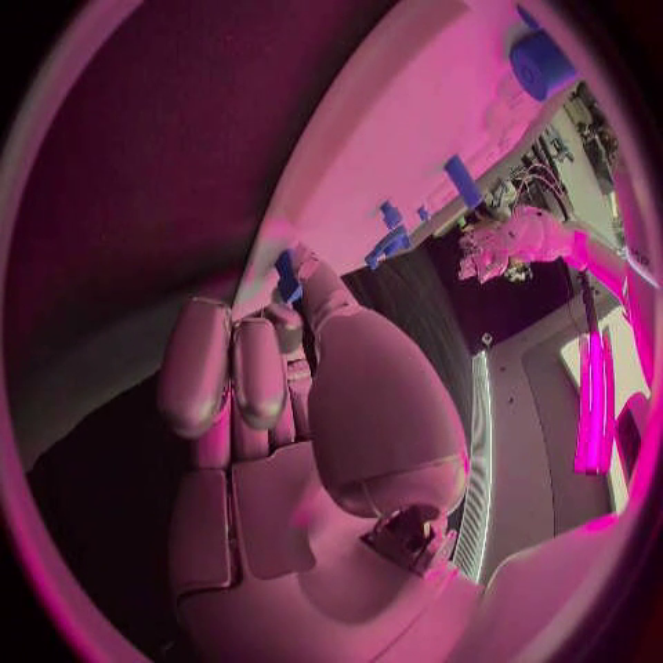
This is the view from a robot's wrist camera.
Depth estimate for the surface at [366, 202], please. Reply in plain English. Looks like 4.2 inches.
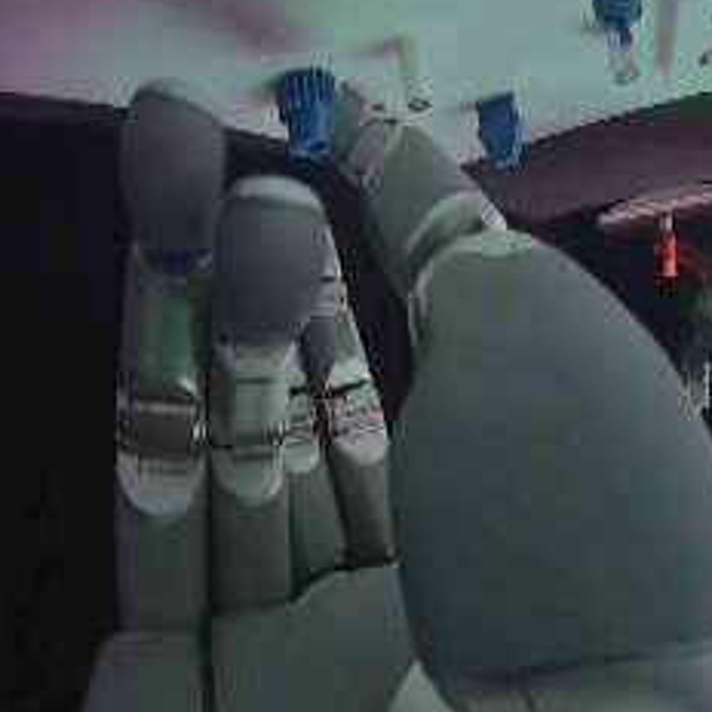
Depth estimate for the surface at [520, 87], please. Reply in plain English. Looks like 6.2 inches.
